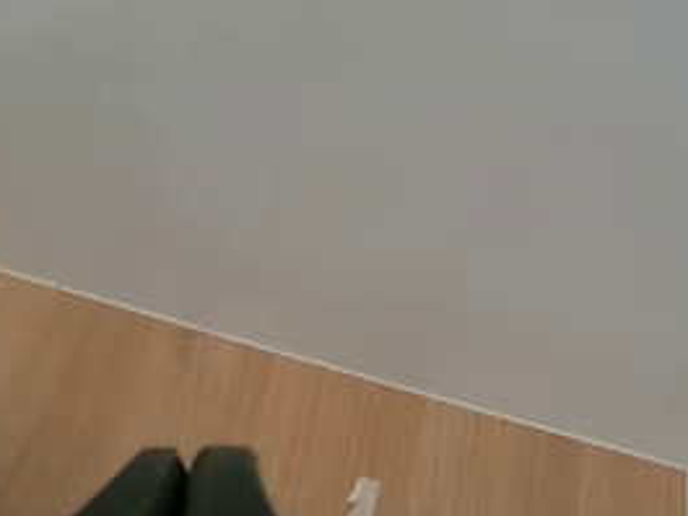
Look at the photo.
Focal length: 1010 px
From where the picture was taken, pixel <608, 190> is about 0.404 m away.
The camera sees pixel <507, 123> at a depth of 0.390 m.
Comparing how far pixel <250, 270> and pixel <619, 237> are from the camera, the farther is pixel <250, 270>.
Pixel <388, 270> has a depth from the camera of 0.471 m.
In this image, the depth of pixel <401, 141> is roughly 0.410 m.
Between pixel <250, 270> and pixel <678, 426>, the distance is 0.224 m.
